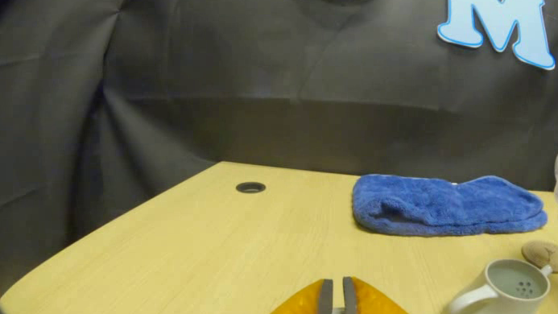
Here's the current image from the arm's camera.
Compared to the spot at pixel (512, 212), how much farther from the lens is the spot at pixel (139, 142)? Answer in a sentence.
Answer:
The depth gap between the spot at pixel (512, 212) and the farther spot at pixel (139, 142) is 37.6 cm.
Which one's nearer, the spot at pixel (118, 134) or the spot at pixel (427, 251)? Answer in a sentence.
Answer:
In this photo, of the spot at pixel (118, 134) and the spot at pixel (427, 251), the one closer to the camera is the spot at pixel (427, 251).
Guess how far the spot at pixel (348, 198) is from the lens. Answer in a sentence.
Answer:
Looking through the camera, the spot at pixel (348, 198) is about 47.4 cm away.
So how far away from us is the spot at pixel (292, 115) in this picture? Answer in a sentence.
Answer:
The spot at pixel (292, 115) is at a depth of 59.7 cm.
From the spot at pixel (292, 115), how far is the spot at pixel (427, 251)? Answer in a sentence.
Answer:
As the crow flies, the spot at pixel (292, 115) to the spot at pixel (427, 251) is 43.9 cm.
